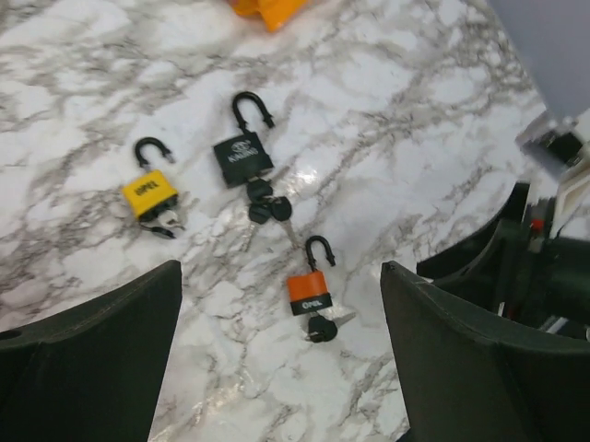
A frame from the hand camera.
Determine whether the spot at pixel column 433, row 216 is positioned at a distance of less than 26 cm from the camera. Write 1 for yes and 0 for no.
0
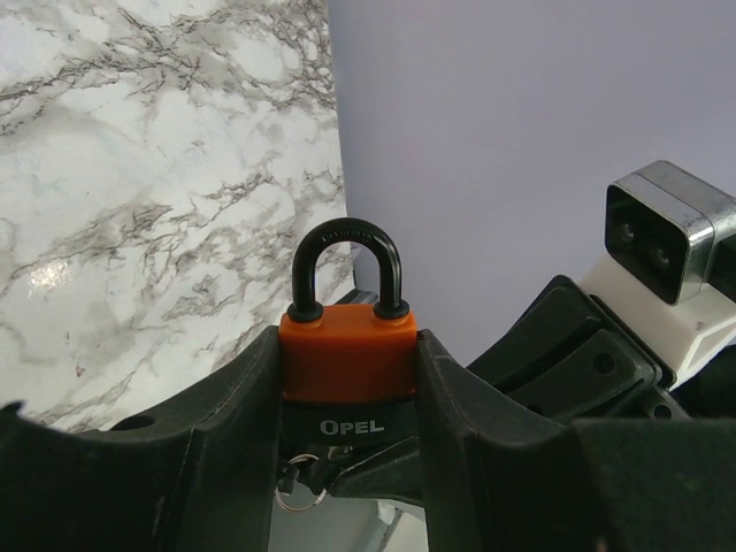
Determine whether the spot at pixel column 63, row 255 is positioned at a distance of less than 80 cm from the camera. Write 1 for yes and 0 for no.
1
